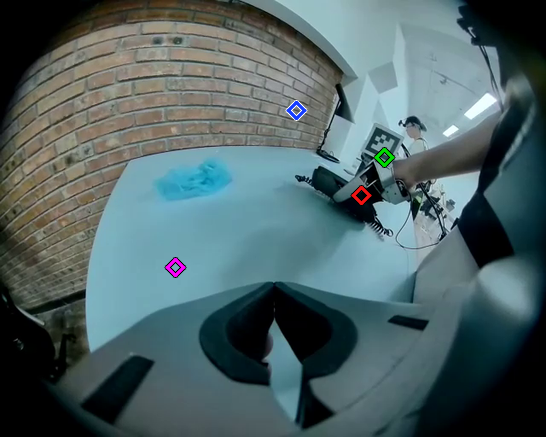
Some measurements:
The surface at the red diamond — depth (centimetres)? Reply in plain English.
The z-distance from the camera to the surface at the red diamond is 25.5 cm.
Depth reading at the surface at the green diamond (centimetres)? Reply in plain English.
The camera is separated from the surface at the green diamond by 17.9 cm.
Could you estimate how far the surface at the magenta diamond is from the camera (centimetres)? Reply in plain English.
Seen from the camera, the surface at the magenta diamond lies at a depth of 13.1 cm.
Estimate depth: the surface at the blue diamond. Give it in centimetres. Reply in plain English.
Seen from the camera, the surface at the blue diamond lies at a depth of 65.4 cm.
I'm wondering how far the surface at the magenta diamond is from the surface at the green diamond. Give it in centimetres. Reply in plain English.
The straight-line distance between the surface at the green diamond and the surface at the magenta diamond is 36.9 cm.
